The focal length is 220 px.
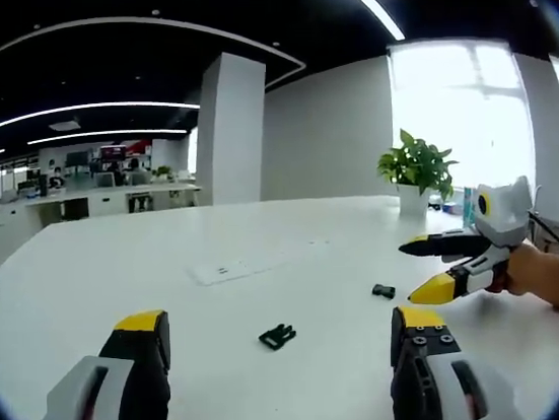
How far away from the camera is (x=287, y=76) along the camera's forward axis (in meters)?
3.03

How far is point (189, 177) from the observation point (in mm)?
4661

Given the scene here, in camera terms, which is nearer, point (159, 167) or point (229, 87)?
point (229, 87)

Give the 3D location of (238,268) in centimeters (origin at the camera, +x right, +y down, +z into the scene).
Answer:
(-6.1, 8.7, 31.1)

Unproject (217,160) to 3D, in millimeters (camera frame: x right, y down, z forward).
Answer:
(-743, -595, 2471)

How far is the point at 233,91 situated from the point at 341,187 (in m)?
1.86

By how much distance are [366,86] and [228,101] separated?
1.75 metres

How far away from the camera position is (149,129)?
4.62 meters

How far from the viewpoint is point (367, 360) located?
133mm

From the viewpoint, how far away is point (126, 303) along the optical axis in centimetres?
18.3

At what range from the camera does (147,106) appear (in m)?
3.79

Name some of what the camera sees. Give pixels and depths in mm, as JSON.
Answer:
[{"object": "white column", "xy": [230, 129], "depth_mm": 2488}, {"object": "potted plant", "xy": [416, 172], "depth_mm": 700}, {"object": "recessed power strip", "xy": [246, 264], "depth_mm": 327}]

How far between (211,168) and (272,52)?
1.80 m

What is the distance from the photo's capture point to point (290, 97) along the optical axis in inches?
126.64

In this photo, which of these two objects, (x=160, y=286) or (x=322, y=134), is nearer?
(x=160, y=286)

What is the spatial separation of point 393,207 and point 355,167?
64.18 inches

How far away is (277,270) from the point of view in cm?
31.0

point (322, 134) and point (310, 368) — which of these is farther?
point (322, 134)
